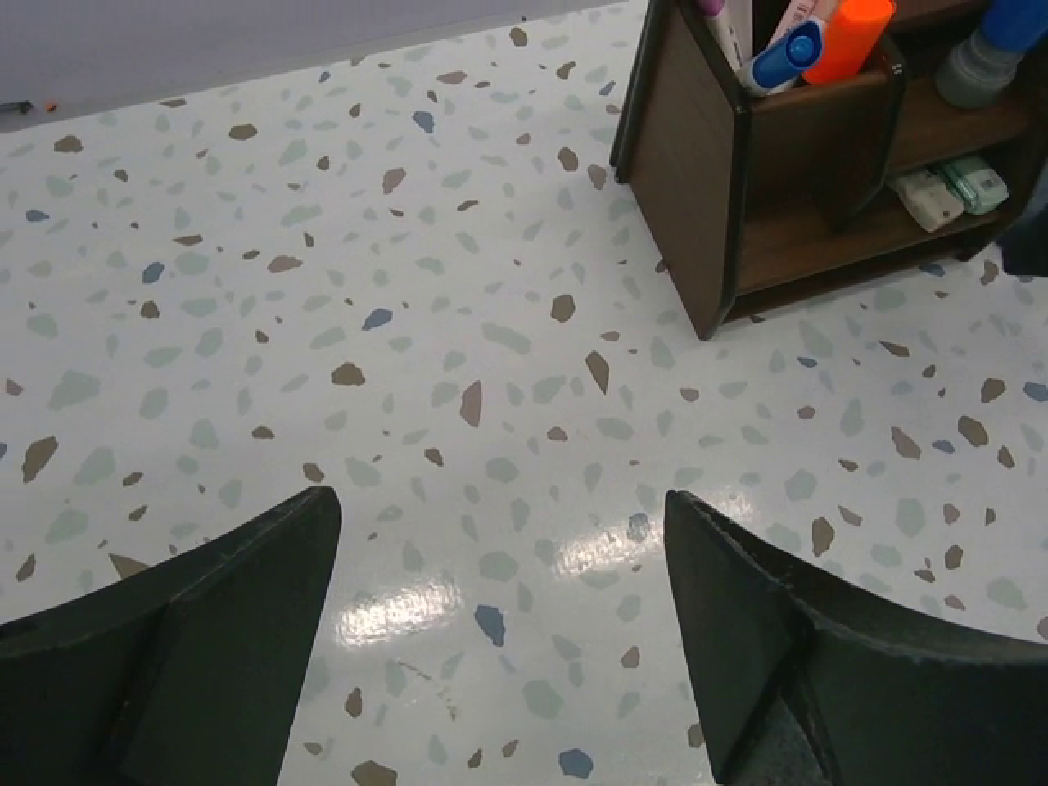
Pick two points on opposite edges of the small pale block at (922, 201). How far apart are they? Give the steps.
True size ≈ 2.4 cm
Edge pixels: (910, 213), (944, 182)
Apparent size = √((944 − 910)² + (213 − 182)²) = 46 px
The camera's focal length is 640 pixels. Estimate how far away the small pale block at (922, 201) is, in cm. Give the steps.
Distance from the camera = focal length × true size ÷ apparent size = 640 × 2.4 ÷ 46 = 33.4 cm
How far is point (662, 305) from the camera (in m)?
0.383
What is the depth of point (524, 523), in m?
0.334
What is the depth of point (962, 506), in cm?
33.8
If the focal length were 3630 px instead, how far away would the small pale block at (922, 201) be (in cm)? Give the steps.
Distance from the camera = focal length × true size ÷ apparent size = 3630 × 2.4 ÷ 46 = 189.4 cm
